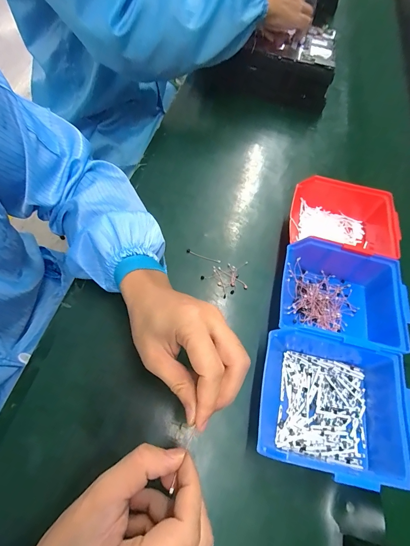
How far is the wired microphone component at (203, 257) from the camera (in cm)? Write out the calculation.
Endpoints: (186, 250), (220, 263)
Real span ≈ 5.1 cm
Span in the image = √((220 − 186)² + (263 − 250)²) = 36 px
Focal length ≈ 280 px
Depth = focal length × real span ÷ span in the image = 280 × 5.1 ÷ 36 = 39.7 cm
